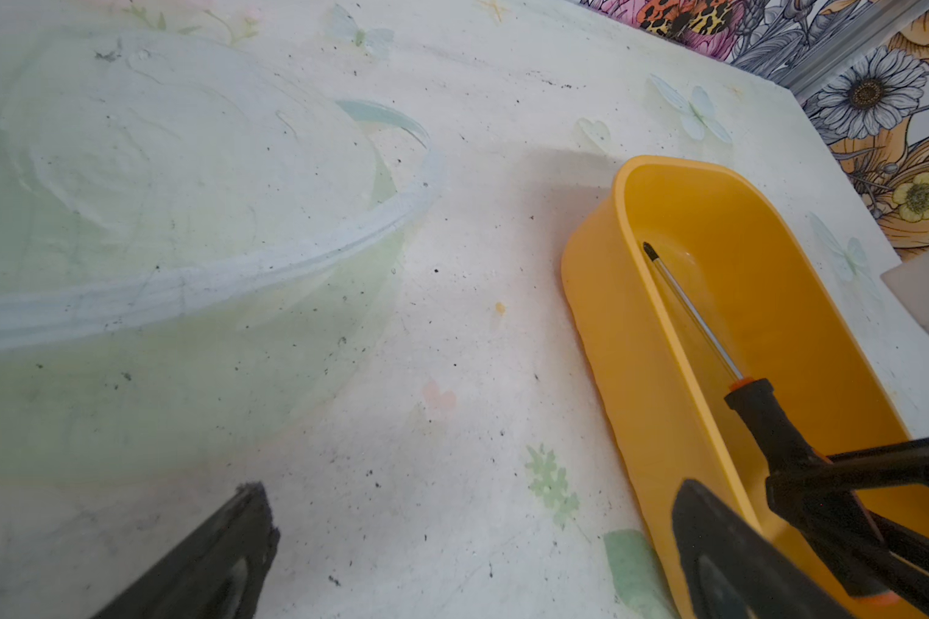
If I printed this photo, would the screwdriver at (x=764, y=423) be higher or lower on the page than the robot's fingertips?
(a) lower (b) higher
b
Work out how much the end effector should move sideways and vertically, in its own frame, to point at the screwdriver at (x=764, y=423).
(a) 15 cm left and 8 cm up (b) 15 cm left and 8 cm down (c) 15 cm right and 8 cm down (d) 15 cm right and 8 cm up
c
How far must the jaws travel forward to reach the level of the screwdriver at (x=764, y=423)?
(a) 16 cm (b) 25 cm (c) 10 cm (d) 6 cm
c
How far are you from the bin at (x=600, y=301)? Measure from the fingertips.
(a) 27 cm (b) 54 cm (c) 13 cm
c
